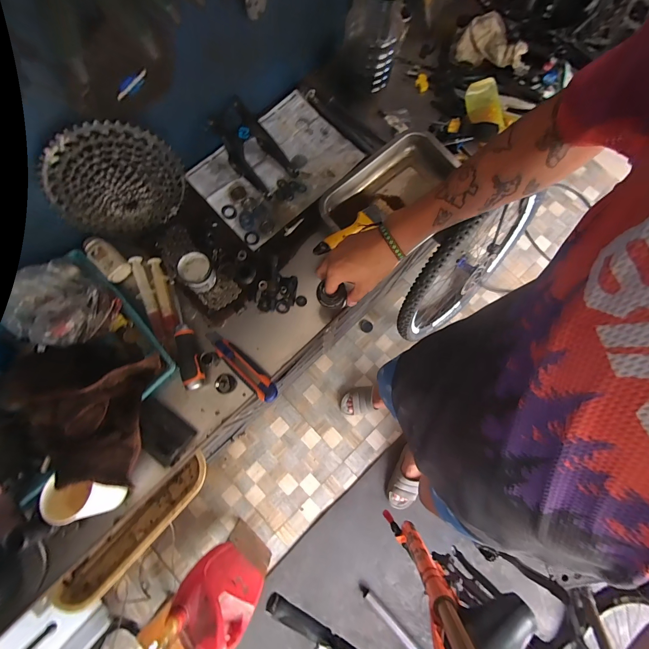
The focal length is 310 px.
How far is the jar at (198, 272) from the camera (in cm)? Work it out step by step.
Edge pixels: (196, 251), (196, 293)
Real span across the view ~ 7.5 cm
Span in the image = 293 - 251 = 42 px
Depth = focal length * real span / span in the image = 310 * 7.5 / 42 = 55.4 cm
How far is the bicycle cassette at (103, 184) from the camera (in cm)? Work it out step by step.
Edge pixels: (39, 177), (185, 178)
Real span across the view ~ 23.5 cm
Span in the image = sqrt((185 - 39)**2 + (178 - 177)**2) = 146 px
Depth = focal length * real span / span in the image = 310 * 23.5 / 146 = 49.9 cm
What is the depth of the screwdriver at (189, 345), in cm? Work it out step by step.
Edge pixels: (173, 288), (193, 390)
Real span across the view ~ 18.3 cm
Span in the image = sqrt((193 - 173)**2 + (390 - 288)**2) = 104 px
Depth = focal length * real span / span in the image = 310 * 18.3 / 104 = 54.5 cm
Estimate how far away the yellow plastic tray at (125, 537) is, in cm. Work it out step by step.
Edge pixels: (58, 608), (207, 467)
Real span across the view ~ 39.5 cm
Span in the image = sqrt((207 - 58)**2 + (608 - 467)**2) = 205 px
Depth = focal length * real span / span in the image = 310 * 39.5 / 205 = 59.7 cm
